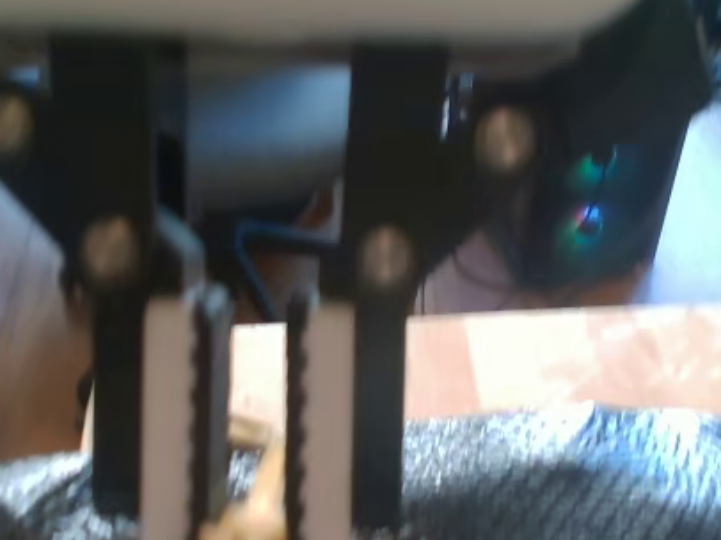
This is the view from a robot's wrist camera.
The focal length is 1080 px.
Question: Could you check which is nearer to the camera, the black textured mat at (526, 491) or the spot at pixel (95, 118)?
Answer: the spot at pixel (95, 118)

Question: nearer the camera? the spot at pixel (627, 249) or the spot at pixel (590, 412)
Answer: the spot at pixel (590, 412)

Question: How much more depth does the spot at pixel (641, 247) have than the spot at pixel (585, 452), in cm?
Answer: 126.1 cm

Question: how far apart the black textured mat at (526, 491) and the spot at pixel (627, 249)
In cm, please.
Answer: 132.8 cm

